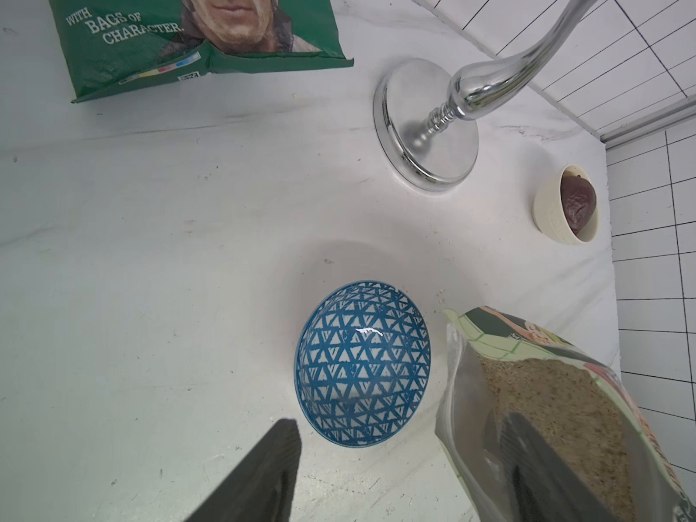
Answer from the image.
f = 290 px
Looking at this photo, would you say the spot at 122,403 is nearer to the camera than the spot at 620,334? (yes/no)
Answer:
yes
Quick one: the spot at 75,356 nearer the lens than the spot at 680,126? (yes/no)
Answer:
yes
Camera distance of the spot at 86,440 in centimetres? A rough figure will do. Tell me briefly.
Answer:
Depth: 20 cm.
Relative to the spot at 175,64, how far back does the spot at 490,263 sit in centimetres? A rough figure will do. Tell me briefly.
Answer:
By about 18 cm.
